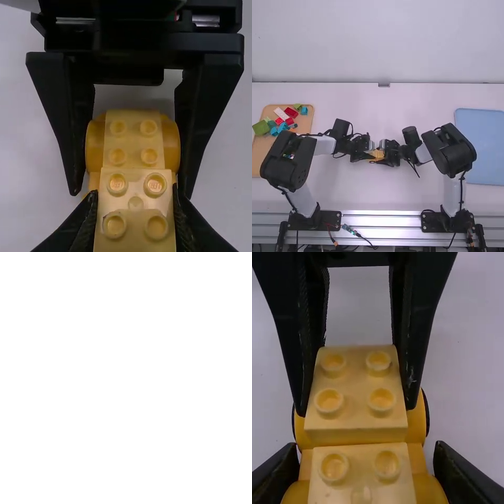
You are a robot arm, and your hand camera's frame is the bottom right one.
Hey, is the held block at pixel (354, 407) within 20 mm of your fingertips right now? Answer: nope
